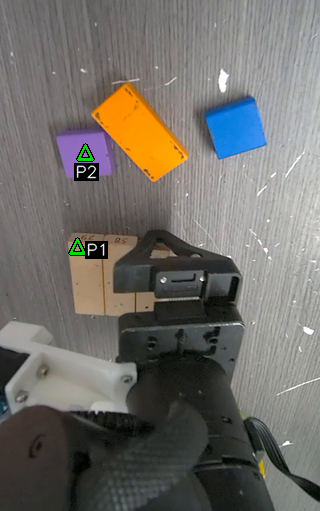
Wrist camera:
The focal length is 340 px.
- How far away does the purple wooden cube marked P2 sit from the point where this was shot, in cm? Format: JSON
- {"answer_cm": 22.0}
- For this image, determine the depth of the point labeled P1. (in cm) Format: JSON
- {"answer_cm": 26.3}
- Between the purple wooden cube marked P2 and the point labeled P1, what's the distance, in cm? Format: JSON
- {"answer_cm": 7.5}
